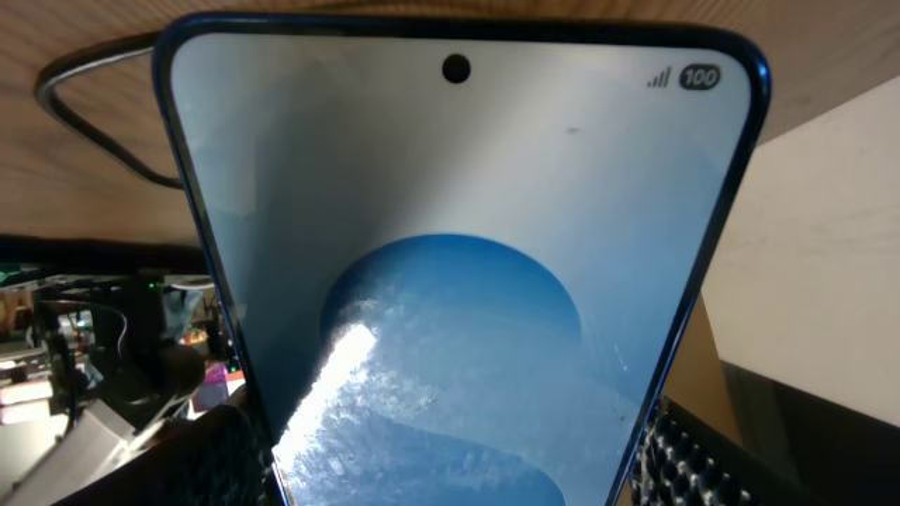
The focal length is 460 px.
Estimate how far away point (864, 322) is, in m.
0.52
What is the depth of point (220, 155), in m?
0.07
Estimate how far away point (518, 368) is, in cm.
8.4
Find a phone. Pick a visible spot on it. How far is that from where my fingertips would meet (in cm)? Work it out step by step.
Where the fingertips would meet: at (449, 415), depth ≈ 9.5 cm
Phone: at (460, 177), depth ≈ 6.8 cm
Forward = object depth − fingertip depth = 6.8 − 9.5 = -2.7 cm
Right of the fingertips ≈ 0.2 cm
Down from the fingertips ≈ -4.5 cm
Distance = √(forward² + right² + down²) = √((-2.7)² + 0.2² + (-4.5)²) = 5.3 cm
